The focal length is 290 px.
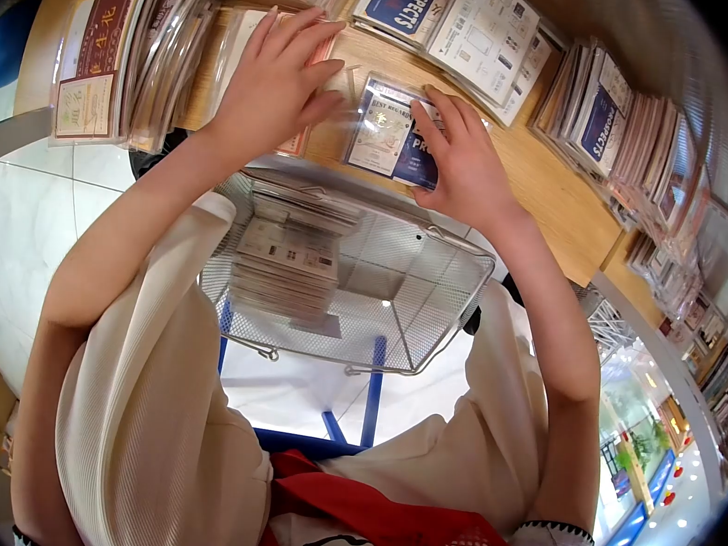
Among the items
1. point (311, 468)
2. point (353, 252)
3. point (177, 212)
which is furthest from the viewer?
point (353, 252)

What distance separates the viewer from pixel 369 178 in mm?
315

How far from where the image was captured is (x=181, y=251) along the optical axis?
0.19 meters

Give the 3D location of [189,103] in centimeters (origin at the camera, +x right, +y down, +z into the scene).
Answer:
(-18.9, -18.7, 22.9)

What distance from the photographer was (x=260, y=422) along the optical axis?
0.78 metres

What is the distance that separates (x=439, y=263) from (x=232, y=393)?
626mm

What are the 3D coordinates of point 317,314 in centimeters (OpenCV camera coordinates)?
(-6.8, 6.1, 41.7)

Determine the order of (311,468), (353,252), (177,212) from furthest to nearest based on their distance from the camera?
(353,252)
(311,468)
(177,212)

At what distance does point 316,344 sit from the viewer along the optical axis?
594 millimetres

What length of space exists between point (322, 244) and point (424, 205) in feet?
0.64

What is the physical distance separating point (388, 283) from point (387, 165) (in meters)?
0.28

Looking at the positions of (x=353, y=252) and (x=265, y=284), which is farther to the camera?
(x=353, y=252)

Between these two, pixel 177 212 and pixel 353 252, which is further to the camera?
pixel 353 252

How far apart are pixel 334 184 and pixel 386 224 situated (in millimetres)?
113

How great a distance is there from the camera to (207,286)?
1.255 feet

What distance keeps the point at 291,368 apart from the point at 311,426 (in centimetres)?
30.9

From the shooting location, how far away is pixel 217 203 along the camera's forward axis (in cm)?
26.0

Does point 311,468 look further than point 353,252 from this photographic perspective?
No

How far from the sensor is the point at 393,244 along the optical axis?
49.4cm

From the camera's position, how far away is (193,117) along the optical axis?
24.1 centimetres

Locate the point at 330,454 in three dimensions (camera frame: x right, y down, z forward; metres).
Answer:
(-0.048, 0.281, 0.376)

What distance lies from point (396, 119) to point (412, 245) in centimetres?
26.4

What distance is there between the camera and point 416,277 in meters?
0.53
